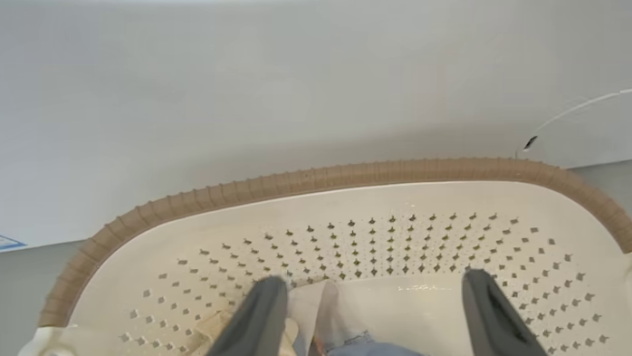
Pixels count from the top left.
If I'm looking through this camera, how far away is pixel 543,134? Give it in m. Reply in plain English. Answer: 0.276 m, roughly.
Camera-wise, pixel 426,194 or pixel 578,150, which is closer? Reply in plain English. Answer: pixel 426,194
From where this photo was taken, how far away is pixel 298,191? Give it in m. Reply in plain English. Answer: Around 0.240 m.
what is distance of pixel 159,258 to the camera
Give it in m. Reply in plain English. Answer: It's 0.246 m away.
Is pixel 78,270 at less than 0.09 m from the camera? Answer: No.
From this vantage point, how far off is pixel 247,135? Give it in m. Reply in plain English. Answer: I'd say 0.232 m.
